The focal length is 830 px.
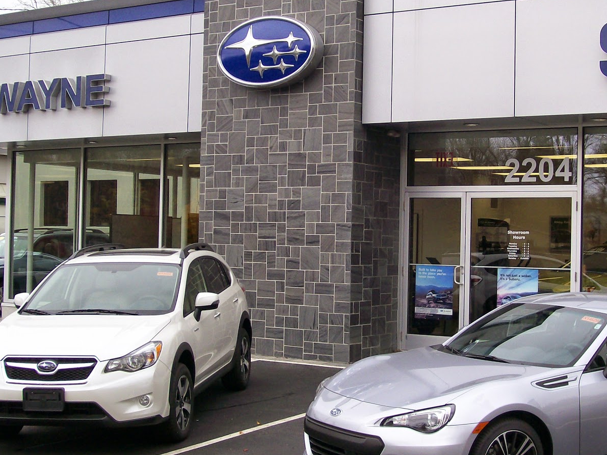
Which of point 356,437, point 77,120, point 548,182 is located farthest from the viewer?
point 77,120

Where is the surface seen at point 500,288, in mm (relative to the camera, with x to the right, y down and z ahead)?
(2880, 896, 12009)

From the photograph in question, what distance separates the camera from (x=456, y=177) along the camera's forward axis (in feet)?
40.7

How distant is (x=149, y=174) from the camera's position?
51.0 feet

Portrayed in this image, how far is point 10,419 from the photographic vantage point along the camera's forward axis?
6.76 metres

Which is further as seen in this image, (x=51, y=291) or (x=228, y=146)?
(x=228, y=146)

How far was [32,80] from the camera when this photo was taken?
15.4 m

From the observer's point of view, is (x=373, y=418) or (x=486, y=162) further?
(x=486, y=162)

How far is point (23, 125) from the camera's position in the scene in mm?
15581

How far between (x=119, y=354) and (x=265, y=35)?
6.76 m

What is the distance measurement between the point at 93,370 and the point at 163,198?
8.78 metres

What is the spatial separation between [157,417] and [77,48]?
966cm

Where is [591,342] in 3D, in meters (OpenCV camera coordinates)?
(2.16, 0.87, 6.13)

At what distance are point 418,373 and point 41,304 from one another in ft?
12.8

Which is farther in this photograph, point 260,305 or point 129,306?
point 260,305

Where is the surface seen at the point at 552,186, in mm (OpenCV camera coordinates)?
(3544, -580, 11621)

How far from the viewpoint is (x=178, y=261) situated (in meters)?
8.49

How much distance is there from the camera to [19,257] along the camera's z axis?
1749cm

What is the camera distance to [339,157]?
11838mm

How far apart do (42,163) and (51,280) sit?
9261mm

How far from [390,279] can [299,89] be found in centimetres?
319

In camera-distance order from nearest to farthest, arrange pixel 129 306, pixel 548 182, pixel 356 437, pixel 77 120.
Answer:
pixel 356 437, pixel 129 306, pixel 548 182, pixel 77 120

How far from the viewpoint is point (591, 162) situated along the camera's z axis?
1144 centimetres
